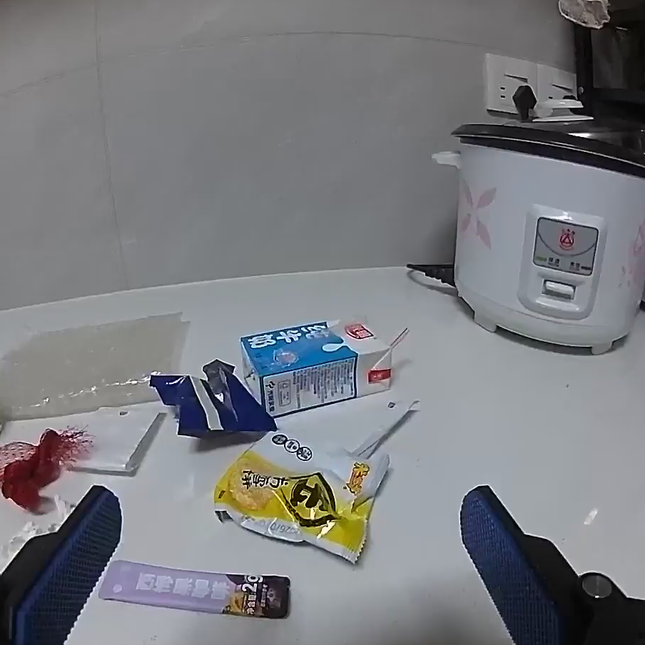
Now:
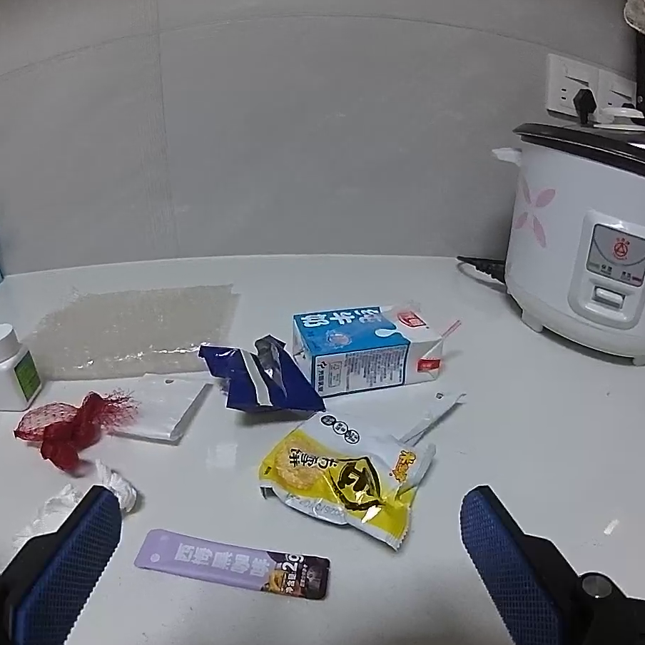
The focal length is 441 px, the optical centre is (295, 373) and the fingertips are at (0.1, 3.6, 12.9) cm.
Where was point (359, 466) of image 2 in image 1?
[311, 482]
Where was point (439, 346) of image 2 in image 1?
[388, 356]
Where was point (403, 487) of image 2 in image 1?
[358, 500]
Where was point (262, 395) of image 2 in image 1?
[212, 420]
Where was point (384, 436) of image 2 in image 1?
[337, 450]
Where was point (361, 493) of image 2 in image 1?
[314, 509]
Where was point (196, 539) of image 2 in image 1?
[156, 567]
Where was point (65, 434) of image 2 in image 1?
[24, 473]
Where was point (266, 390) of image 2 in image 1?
[216, 414]
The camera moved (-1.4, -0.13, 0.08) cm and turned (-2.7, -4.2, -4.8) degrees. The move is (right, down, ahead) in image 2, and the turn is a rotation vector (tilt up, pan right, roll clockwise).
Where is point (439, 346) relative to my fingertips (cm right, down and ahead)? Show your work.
Match in image 1: (388, 356)
Lens distortion: too large to triangulate
Depth by eye: about 33.0 cm
Right of the camera: about 11.2 cm
Down from the camera: about -2.1 cm
Offset = (right, down, depth) - fingertips = (11.2, -2.1, 33.0) - (0.1, 3.6, 12.9) = (11.1, -5.7, 20.1) cm
Would closing now pinch that exact spot? no
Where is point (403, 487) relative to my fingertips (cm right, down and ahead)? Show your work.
Match in image 1: (358, 500)
Lens distortion: too large to triangulate
Depth by eye: about 23.9 cm
Right of the camera: about 6.2 cm
Down from the camera: about 6.5 cm
Offset = (right, down, depth) - fingertips = (6.2, 6.5, 23.9) - (0.1, 3.6, 12.9) = (6.1, 2.9, 11.0) cm
Would closing now pinch that exact spot? no
